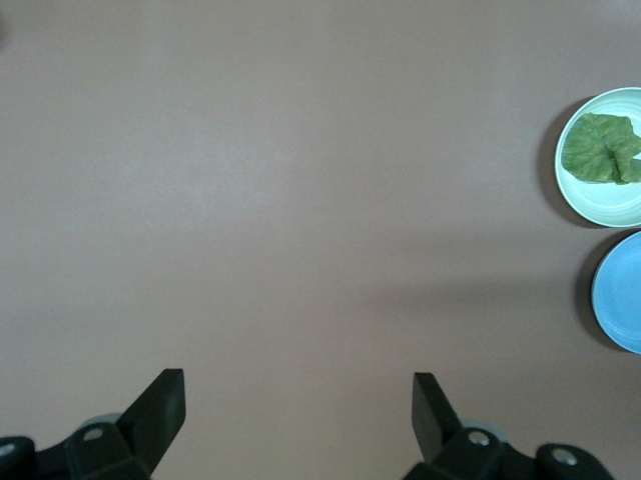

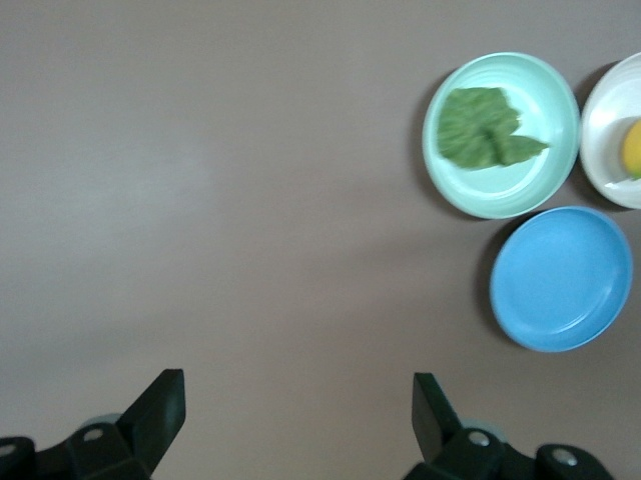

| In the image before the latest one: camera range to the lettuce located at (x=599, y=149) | 56 centimeters. |
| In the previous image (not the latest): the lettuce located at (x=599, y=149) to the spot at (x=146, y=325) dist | 74 centimeters. |
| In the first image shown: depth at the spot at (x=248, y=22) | 57 centimeters. |
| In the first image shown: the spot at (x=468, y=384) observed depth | 62 centimeters. |
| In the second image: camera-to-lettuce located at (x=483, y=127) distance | 47 centimeters. |
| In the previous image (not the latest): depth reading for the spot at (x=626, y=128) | 56 centimeters. |
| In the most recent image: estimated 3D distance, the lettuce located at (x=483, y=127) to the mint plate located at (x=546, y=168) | 10 centimeters. |
